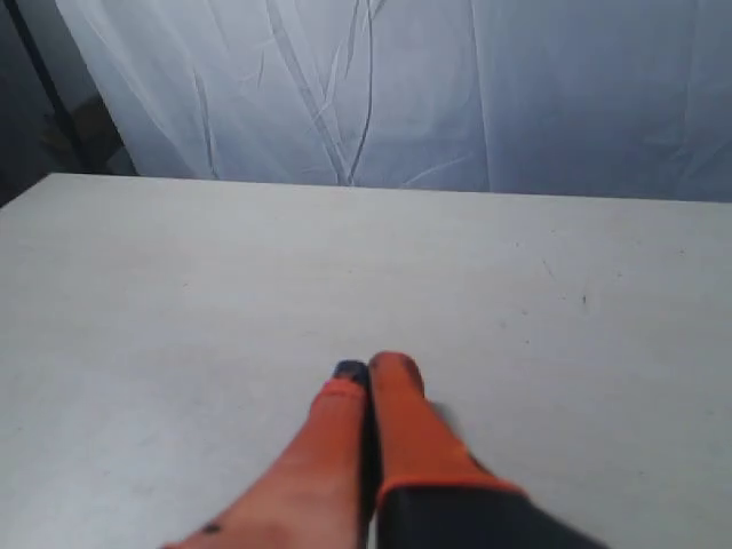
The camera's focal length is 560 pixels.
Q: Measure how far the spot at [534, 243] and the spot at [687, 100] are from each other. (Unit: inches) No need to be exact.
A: Around 11 inches, point to point.
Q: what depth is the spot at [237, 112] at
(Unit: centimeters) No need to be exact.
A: It's roughly 102 centimeters from the lens.
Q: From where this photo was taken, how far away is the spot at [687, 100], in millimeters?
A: Maybe 694 millimeters.
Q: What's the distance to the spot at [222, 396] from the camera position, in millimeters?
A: The depth is 545 millimeters.
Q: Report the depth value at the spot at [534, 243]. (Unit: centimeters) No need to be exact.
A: About 64 centimeters.
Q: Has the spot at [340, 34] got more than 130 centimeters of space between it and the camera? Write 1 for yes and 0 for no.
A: 0
